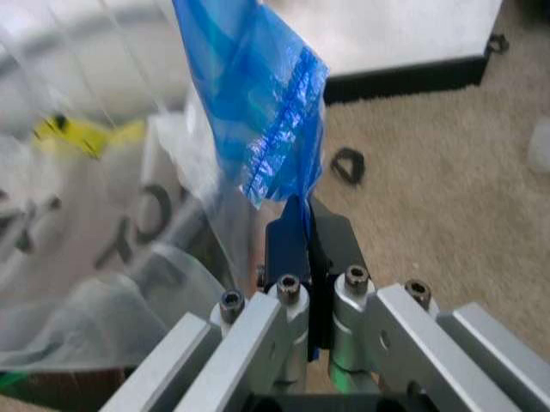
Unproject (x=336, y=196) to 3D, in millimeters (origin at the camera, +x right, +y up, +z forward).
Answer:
(107, 16, 459)

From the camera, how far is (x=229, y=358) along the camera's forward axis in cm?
6.3

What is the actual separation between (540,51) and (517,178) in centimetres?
33.5

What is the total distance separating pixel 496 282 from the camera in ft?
1.180

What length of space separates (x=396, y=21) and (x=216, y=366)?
55.4 cm

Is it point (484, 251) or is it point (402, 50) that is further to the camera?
point (402, 50)

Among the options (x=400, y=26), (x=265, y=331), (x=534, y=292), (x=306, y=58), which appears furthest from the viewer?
(x=400, y=26)

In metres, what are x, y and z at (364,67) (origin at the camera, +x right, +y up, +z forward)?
(0.179, 0.204, 0.532)

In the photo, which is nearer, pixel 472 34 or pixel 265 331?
pixel 265 331

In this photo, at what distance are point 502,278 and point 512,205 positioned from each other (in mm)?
108

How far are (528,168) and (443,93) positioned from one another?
0.182 meters

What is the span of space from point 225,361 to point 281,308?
2.0 cm

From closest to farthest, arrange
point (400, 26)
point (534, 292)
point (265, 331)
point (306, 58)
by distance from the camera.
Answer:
1. point (265, 331)
2. point (306, 58)
3. point (534, 292)
4. point (400, 26)

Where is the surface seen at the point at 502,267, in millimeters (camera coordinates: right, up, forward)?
(309, -58, 369)

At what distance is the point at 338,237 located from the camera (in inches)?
4.17

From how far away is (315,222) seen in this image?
111 millimetres

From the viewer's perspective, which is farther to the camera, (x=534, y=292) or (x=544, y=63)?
(x=544, y=63)

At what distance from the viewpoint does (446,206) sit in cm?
42.8

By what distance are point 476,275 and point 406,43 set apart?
0.328 metres

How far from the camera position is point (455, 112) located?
0.530 metres

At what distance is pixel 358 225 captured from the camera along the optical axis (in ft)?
1.397

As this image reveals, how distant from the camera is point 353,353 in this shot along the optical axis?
0.088 metres

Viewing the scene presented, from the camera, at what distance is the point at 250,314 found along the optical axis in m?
0.074
